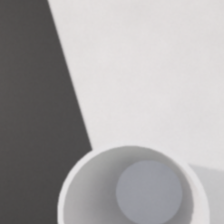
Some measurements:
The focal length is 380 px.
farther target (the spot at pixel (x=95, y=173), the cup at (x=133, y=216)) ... cup at (x=133, y=216)
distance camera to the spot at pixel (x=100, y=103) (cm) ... 30.4
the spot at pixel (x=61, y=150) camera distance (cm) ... 30.7
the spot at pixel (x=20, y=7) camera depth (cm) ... 32.3
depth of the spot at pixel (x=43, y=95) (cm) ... 31.3
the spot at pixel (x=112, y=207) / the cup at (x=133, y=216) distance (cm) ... 2.2
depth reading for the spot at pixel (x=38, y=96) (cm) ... 31.4
